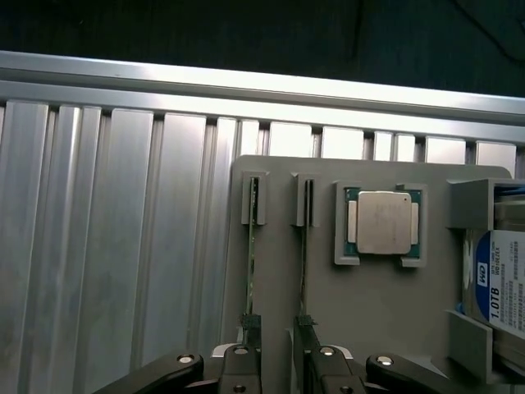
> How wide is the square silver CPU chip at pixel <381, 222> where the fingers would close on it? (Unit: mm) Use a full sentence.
In reality, the square silver CPU chip at pixel <381, 222> is 38 mm wide.
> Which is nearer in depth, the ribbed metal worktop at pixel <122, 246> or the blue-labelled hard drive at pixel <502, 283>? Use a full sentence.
In the comparison between the ribbed metal worktop at pixel <122, 246> and the blue-labelled hard drive at pixel <502, 283>, the closer to the camera is the blue-labelled hard drive.
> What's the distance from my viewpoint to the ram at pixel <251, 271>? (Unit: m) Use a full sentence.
The ram at pixel <251, 271> lies at roughly 0.217 m from the camera.
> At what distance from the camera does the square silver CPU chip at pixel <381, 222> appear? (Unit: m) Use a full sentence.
Seen from the camera, the square silver CPU chip at pixel <381, 222> lies at a depth of 0.221 m.
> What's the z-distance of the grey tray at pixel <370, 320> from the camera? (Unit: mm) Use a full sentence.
The grey tray at pixel <370, 320> sits 231 mm from the camera.
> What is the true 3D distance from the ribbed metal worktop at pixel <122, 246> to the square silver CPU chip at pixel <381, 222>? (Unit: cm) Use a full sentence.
The distance of the ribbed metal worktop at pixel <122, 246> from the square silver CPU chip at pixel <381, 222> is about 18.6 cm.
